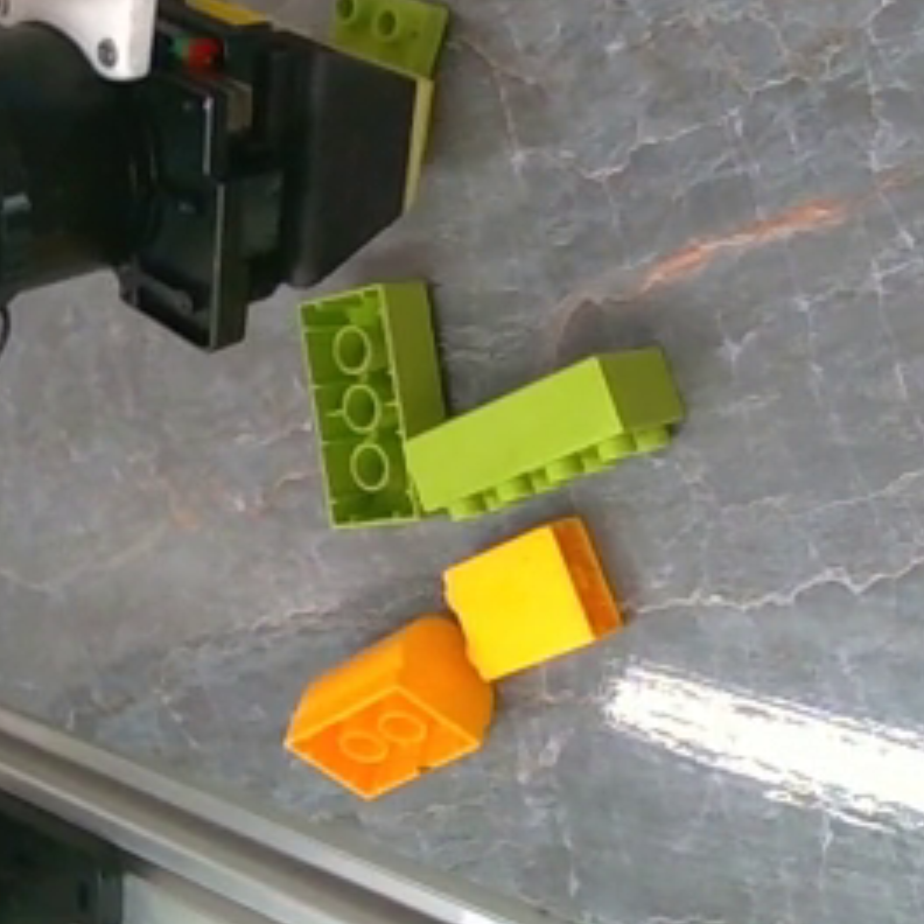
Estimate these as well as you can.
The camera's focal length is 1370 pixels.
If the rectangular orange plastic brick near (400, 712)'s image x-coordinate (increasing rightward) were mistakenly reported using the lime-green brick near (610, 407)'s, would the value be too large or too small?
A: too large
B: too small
A

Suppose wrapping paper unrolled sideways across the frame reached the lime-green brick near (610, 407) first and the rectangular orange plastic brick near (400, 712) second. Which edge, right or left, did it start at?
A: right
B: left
A

